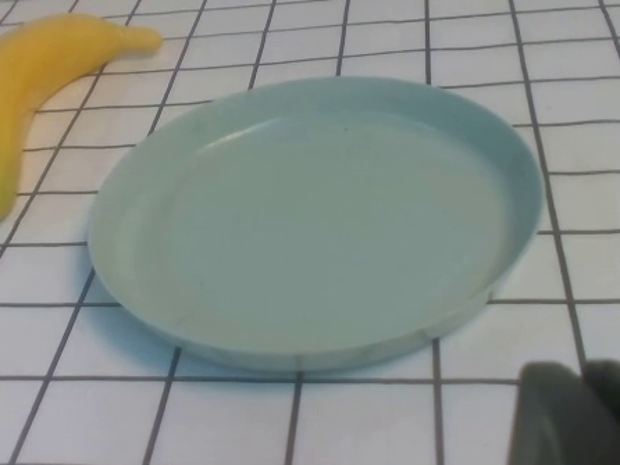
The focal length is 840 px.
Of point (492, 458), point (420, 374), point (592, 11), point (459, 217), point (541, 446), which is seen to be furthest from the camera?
point (592, 11)

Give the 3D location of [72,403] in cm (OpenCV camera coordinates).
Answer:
(-8.7, 6.3, 30.5)

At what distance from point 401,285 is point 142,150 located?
0.146 m

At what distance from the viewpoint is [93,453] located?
286 mm

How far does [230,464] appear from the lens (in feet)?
0.909

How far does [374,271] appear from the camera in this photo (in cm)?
34.2

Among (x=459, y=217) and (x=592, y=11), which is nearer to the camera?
(x=459, y=217)

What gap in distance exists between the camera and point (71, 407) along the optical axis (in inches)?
11.95

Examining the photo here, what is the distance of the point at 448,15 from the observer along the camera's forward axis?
52.1 centimetres

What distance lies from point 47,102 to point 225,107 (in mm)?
124

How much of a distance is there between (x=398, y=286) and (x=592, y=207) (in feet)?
0.310

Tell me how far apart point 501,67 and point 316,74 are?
0.100 metres

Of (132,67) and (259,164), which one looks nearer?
(259,164)

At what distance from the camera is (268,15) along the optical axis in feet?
1.806

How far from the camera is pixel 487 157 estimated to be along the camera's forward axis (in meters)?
0.390

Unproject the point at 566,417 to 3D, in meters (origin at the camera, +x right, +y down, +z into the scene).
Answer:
(0.029, 0.021, 0.099)

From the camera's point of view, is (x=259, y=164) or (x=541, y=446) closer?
(x=541, y=446)

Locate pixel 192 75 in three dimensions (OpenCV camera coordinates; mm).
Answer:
(-69, -92, 498)

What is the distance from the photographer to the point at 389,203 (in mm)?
376

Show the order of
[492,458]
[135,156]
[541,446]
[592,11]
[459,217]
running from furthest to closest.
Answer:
[592,11] > [135,156] > [459,217] > [492,458] > [541,446]

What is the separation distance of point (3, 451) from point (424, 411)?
148mm

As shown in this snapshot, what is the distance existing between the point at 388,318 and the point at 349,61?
214mm

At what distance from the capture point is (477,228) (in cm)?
35.6
